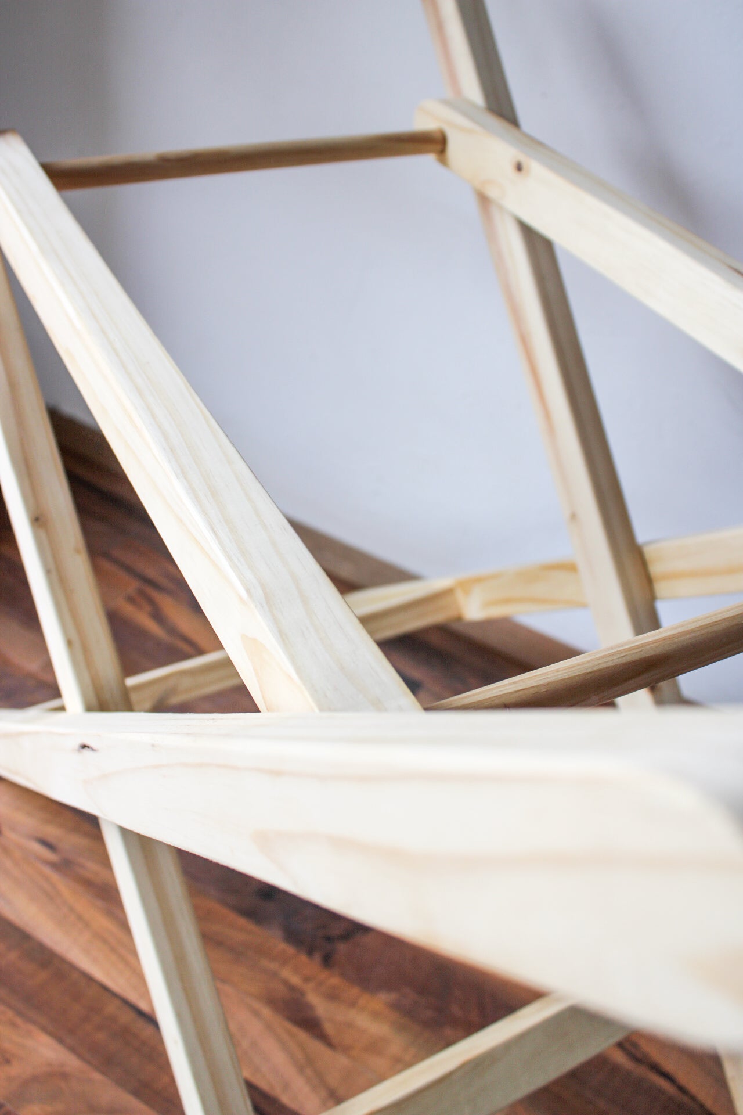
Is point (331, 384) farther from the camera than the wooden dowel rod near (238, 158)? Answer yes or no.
Yes.

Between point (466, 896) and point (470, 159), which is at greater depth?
Point (470, 159).

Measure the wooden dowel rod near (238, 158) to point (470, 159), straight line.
0.26 m.

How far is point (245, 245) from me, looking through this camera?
1.86 m.

